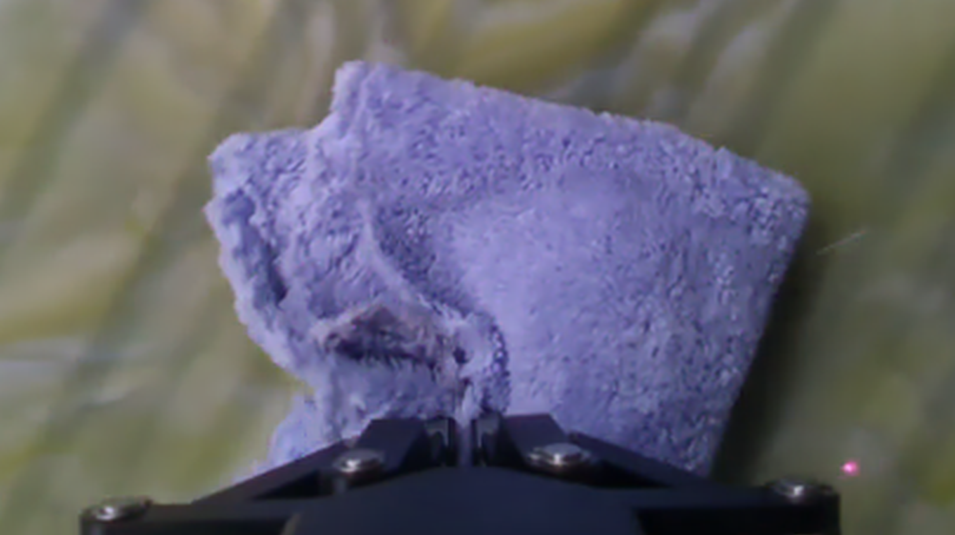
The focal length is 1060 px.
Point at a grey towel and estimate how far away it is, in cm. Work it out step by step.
Location: (508, 253)
Endpoints: (221, 263), (783, 272)
Span in the image = sqrt((783 - 221)^2 + (272 - 263)^2) = 562 px
Physical span ≈ 12.1 cm
Depth = focal length * physical span / span in the image = 1060 * 12.1 / 562 = 22.8 cm
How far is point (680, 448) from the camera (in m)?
0.224
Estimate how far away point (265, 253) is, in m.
0.228
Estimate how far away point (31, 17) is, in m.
0.282
